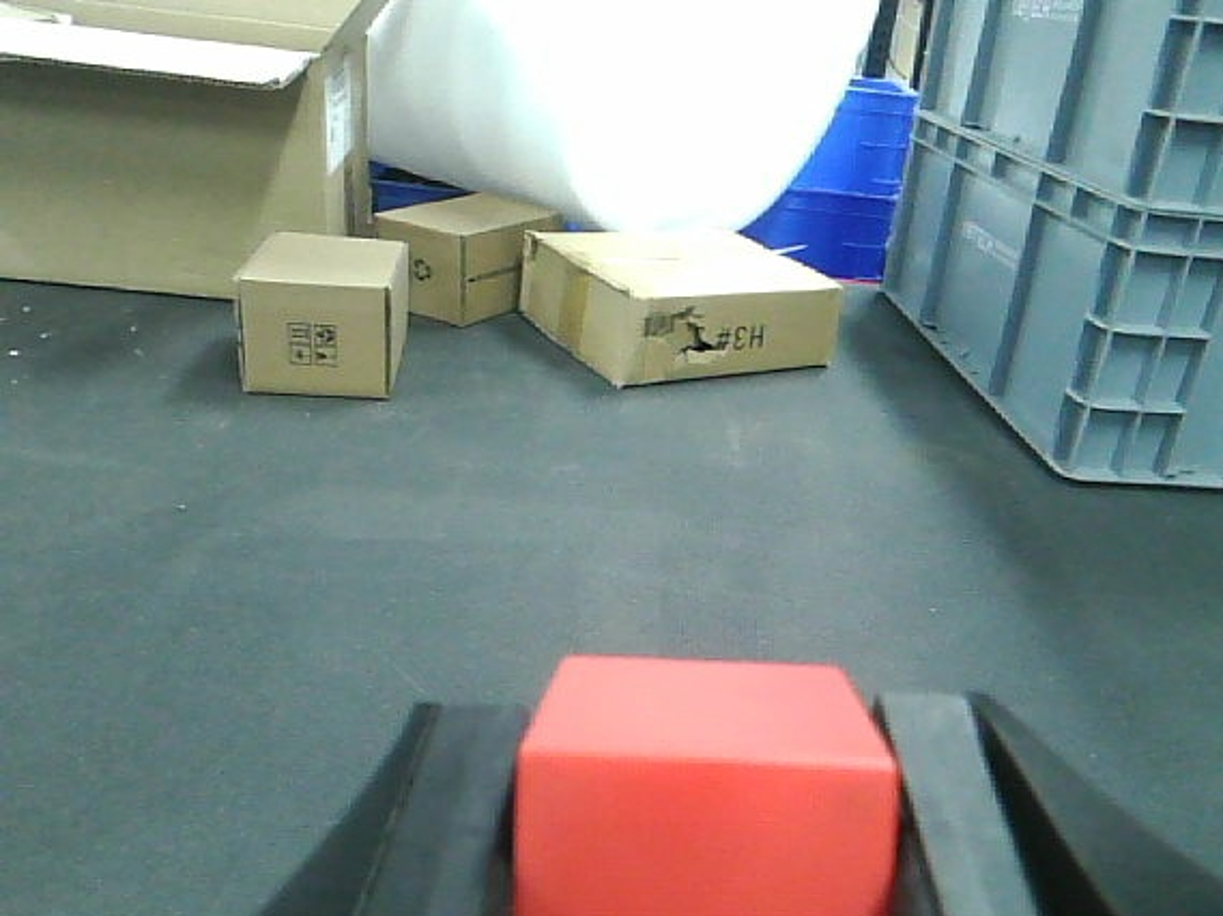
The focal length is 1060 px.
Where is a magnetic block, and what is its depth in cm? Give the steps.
Location: (710, 805)
Opposite edges: (516, 843), (894, 847)
Size in pixels = √((894 − 516)² + (847 − 843)²) = 378 px
True size ≈ 3.2 cm
Depth = focal length × true size / size in pixels = 1060 × 3.2 / 378 = 9.0 cm
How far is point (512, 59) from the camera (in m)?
1.08
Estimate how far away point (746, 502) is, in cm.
78.1
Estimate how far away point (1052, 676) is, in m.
0.61
